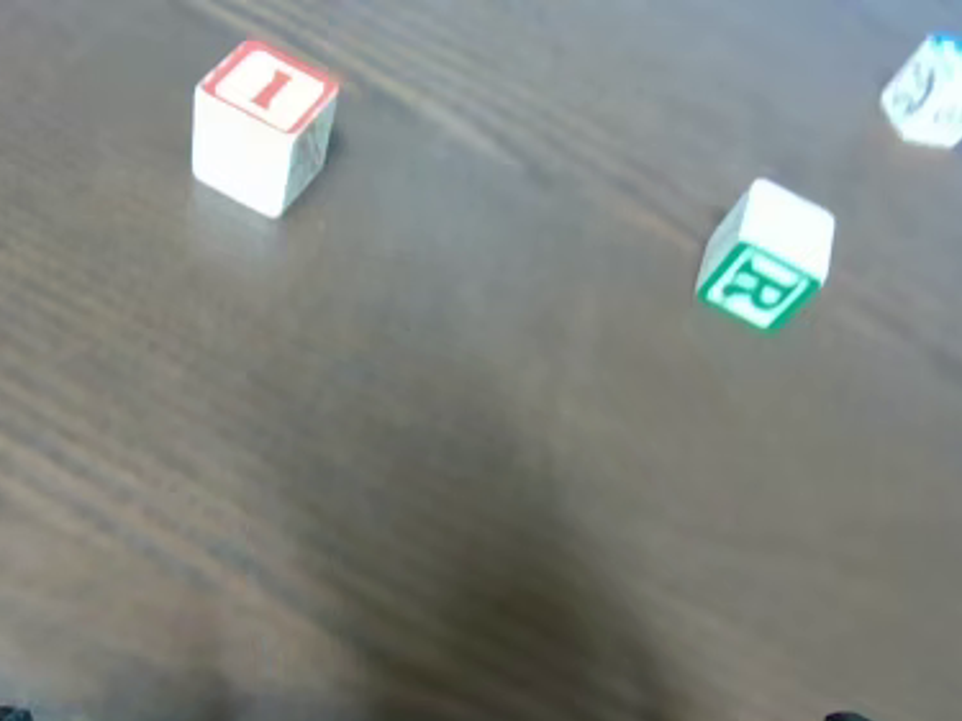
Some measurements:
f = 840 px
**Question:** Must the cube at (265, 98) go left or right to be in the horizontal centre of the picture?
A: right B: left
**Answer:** A: right

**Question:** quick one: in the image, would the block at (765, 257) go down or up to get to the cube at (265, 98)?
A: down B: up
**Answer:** B: up

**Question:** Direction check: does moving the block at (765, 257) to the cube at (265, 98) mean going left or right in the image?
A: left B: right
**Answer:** A: left

